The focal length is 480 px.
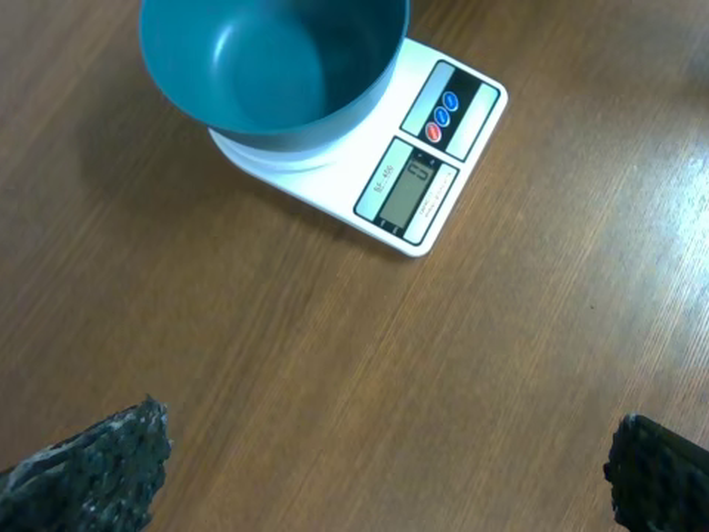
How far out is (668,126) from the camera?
35.5 cm

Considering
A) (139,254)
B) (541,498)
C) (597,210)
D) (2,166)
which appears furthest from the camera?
(2,166)

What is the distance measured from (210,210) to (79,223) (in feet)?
0.355

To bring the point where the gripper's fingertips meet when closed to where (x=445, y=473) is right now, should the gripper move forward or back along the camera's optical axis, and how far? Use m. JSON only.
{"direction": "forward", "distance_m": 0.228}

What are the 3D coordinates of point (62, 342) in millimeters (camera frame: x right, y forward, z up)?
(-220, 382, -58)

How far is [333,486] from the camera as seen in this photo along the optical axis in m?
0.332

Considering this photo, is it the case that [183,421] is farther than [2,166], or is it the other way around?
[2,166]

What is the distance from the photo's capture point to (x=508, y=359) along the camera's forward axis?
1.095ft

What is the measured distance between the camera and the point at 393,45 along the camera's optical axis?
1.028 ft

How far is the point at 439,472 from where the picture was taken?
0.324m

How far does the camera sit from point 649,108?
360 millimetres

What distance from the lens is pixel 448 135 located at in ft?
1.174

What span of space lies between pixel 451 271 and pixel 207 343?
189 millimetres

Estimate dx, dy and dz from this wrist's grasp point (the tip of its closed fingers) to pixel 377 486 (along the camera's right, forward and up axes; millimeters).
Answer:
(9, 233, -118)

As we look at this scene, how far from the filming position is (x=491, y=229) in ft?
1.167

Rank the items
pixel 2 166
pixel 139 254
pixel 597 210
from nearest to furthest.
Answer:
pixel 597 210 → pixel 139 254 → pixel 2 166

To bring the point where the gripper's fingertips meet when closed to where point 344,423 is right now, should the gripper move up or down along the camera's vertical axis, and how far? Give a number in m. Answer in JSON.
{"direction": "down", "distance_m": 0.077}

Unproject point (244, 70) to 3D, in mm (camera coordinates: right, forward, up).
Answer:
(-81, 364, 146)

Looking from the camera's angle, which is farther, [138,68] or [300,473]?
[138,68]

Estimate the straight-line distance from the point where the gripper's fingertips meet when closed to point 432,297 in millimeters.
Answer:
261

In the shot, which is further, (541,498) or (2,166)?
(2,166)

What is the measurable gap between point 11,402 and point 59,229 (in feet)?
0.442

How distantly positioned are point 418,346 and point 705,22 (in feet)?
1.172

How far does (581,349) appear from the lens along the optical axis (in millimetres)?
328

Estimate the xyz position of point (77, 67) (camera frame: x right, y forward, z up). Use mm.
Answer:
(-239, 437, 173)

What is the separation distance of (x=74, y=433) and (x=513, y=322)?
0.329 meters

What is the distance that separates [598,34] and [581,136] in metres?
0.095
